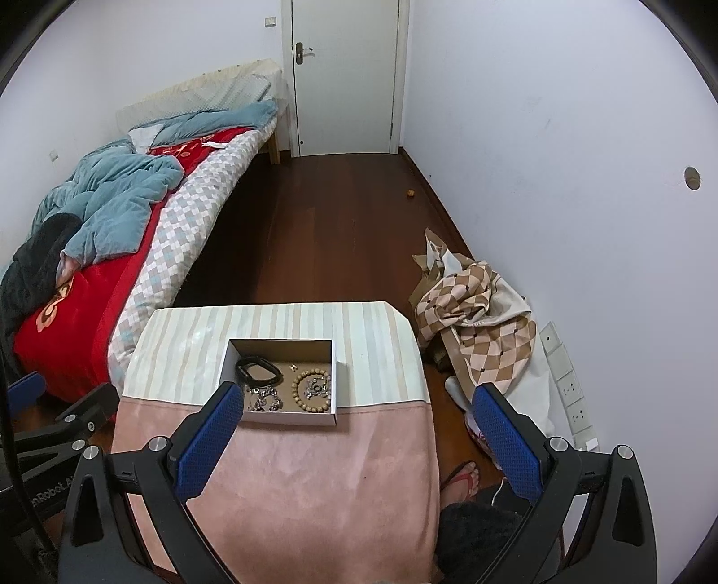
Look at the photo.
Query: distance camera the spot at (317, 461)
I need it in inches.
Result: Looks like 14.4in.
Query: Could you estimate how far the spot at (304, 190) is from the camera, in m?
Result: Roughly 1.716m.
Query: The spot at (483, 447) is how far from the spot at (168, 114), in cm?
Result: I get 283.6cm.
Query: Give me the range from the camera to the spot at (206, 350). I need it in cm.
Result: 47.4cm, roughly.
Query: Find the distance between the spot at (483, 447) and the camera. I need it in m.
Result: Looks like 0.675m.
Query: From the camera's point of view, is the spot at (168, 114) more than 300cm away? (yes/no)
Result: no
